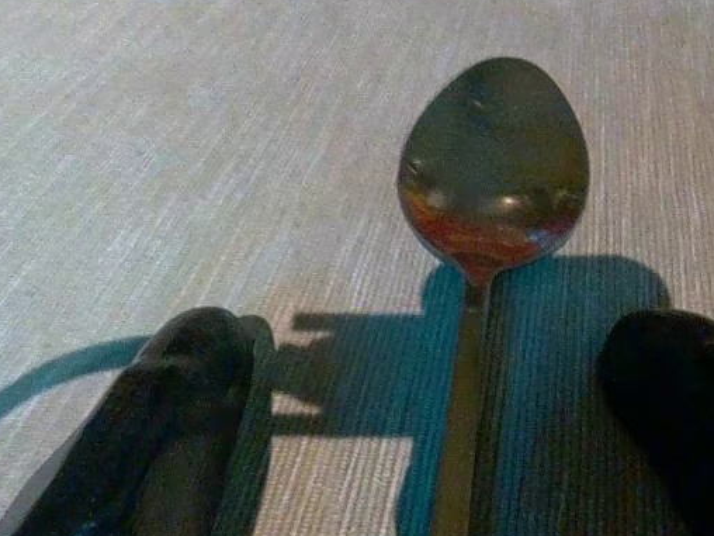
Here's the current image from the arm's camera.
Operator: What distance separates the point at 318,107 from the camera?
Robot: 15.1 centimeters
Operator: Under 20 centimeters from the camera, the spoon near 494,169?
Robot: yes
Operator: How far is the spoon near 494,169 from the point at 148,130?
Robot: 9.1 centimeters
